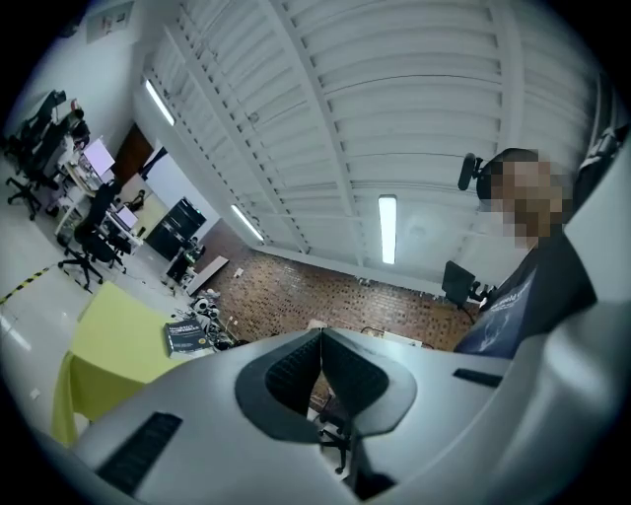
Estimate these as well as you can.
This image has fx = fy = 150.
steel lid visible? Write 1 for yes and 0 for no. 0
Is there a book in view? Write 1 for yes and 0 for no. 1
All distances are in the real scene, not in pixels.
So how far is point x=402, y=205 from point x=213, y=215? It's about 9.66m.
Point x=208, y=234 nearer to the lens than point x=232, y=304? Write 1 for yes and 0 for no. 0
